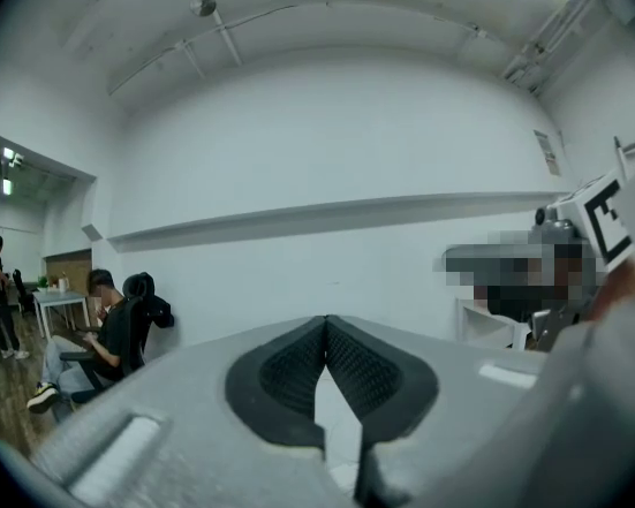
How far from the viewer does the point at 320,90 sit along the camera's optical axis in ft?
3.272

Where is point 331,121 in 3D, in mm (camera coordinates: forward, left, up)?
(998, -90, 916)

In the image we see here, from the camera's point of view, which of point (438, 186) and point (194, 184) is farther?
point (194, 184)

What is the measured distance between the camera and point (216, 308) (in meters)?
1.262

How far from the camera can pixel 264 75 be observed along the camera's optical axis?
1.038m

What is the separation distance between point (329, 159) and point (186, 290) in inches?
60.57

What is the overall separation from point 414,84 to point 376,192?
1.120 m

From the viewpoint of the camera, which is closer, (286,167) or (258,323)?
(286,167)

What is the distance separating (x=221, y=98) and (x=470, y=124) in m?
2.176

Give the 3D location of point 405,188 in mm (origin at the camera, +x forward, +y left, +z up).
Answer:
(964, -551, 405)

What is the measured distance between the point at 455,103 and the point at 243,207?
1.935 meters

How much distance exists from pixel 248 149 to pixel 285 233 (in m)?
0.665

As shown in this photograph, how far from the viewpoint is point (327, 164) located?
3.304ft

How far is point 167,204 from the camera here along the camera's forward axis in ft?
3.703

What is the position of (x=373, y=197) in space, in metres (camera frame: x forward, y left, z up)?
(0.985, -0.344, 0.340)

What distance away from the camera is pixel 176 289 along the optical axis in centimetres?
130.5

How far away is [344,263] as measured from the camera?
1.165 meters

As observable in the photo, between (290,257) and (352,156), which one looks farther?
(290,257)

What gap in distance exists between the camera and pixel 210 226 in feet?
4.148

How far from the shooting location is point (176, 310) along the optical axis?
1307 mm

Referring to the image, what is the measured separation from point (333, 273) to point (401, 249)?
0.499m
